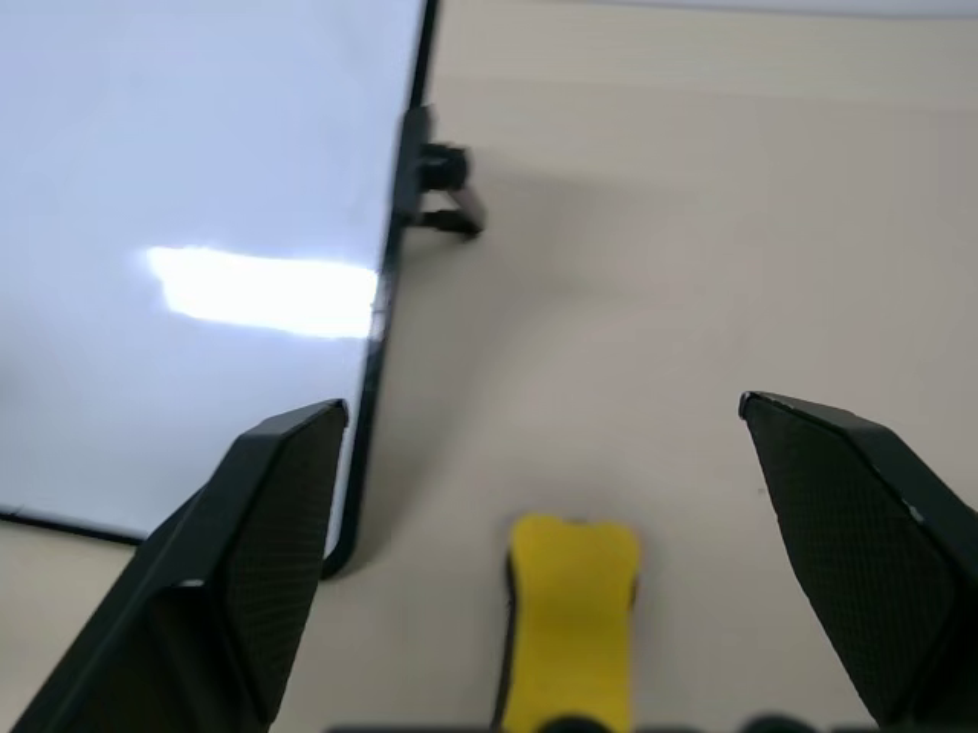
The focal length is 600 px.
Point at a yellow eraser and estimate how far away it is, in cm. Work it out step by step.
Location: (570, 611)
Endpoints: (509, 623), (629, 628)
Size in the image = √((629 − 509)² + (628 − 623)²) = 120 px
Physical size ≈ 3.3 cm
Distance = focal length × physical size ÷ size in the image = 600 × 3.3 ÷ 120 = 16.5 cm
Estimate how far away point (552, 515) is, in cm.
20.1
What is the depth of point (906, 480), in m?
0.069
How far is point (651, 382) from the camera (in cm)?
22.1
